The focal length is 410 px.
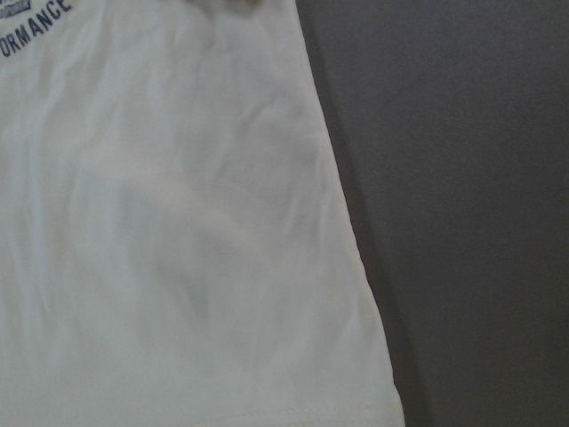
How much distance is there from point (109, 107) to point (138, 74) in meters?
0.023

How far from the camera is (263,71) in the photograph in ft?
0.615

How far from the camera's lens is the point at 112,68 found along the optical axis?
0.691 ft

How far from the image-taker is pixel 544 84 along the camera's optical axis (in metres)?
0.161

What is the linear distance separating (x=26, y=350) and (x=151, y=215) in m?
0.108

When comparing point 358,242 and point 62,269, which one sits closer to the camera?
point 358,242

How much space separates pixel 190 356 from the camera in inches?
7.77

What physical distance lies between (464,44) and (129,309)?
0.643ft

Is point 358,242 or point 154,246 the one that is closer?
point 358,242

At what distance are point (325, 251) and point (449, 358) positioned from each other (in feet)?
0.219

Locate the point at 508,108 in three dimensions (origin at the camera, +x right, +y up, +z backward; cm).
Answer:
(8.9, 4.2, -16.4)

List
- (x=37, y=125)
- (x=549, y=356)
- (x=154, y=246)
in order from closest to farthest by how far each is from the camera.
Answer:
(x=549, y=356), (x=154, y=246), (x=37, y=125)

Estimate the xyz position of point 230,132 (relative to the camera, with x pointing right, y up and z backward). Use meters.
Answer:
(-0.026, 0.038, -0.193)

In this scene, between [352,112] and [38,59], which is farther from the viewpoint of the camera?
[38,59]

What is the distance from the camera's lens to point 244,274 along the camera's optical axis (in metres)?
0.189

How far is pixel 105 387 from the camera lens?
0.211 m

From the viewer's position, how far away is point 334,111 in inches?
7.19

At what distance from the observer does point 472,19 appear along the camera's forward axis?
0.168 metres

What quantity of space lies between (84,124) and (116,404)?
0.475 feet

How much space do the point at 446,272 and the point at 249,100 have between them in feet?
0.378

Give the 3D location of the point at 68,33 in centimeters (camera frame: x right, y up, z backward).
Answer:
(-11.6, 9.6, -21.9)

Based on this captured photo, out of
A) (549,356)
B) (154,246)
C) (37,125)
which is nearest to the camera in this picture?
(549,356)

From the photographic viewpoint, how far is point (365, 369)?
0.177 meters
